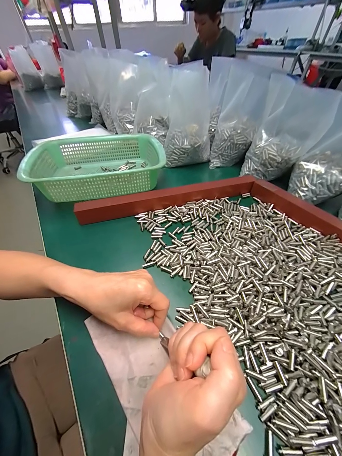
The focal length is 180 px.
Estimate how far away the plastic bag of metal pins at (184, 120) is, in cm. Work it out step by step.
Opposite edges: (187, 63), (187, 165)
Actual span ≈ 28.1 cm
Apparent span = 165 − 63 = 102 px
Distance = focal length × actual span / apparent span = 180 × 28.1 / 102 = 49.6 cm
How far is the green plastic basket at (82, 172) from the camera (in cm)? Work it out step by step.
Opposite edges: (16, 174), (165, 161)
Actual span ≈ 38.0 cm
Apparent span = √((165 − 16)² + (174 − 161)²) = 150 px
Distance = focal length × actual span / apparent span = 180 × 38.0 / 150 = 45.6 cm
